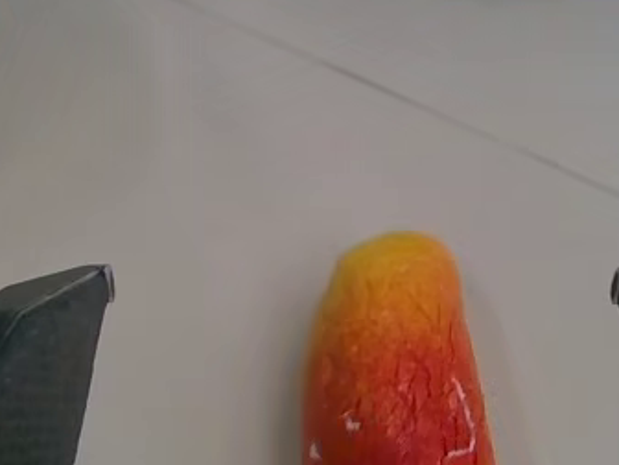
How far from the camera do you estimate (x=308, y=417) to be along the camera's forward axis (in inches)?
7.14

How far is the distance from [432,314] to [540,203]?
10.6 centimetres

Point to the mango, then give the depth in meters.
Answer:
[397, 453], 0.164 meters

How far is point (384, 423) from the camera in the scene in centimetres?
16.9

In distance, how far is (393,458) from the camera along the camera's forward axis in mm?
164

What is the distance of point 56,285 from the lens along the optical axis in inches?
3.49

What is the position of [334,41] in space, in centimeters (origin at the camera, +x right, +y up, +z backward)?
(1.1, 8.5, -32.5)

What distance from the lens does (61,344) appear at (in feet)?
0.28

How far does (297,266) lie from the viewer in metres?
0.24

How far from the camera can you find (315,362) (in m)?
0.19

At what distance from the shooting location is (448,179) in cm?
27.7

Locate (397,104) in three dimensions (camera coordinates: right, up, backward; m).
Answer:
(0.036, 0.053, -0.302)
